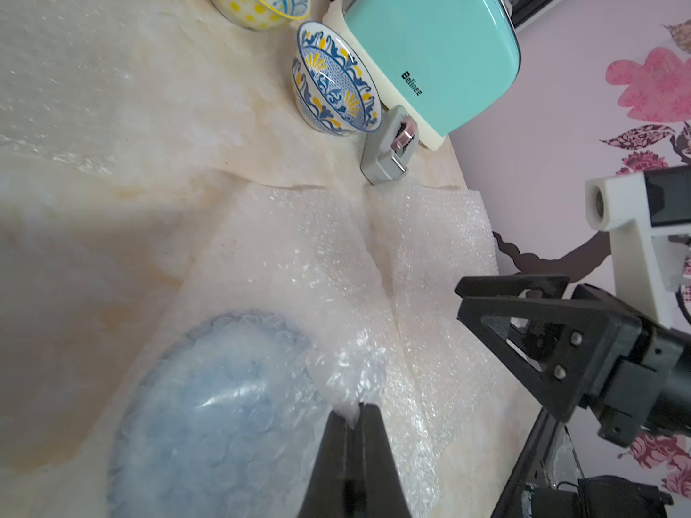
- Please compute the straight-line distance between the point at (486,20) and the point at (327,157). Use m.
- 0.255 m
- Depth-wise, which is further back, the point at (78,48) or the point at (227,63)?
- the point at (227,63)
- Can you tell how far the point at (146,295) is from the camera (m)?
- 0.187 m
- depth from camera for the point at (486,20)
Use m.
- 0.380 m
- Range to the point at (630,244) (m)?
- 0.187 m
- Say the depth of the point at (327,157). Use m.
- 0.359 m
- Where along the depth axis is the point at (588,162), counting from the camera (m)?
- 0.592 m
